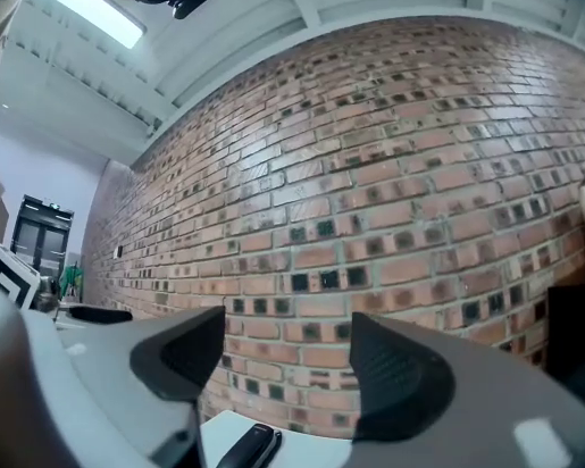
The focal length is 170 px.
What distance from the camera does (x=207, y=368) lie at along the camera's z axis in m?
0.07

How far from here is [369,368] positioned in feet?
0.22

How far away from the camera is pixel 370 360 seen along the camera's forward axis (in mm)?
66

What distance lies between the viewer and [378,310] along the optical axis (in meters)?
0.37
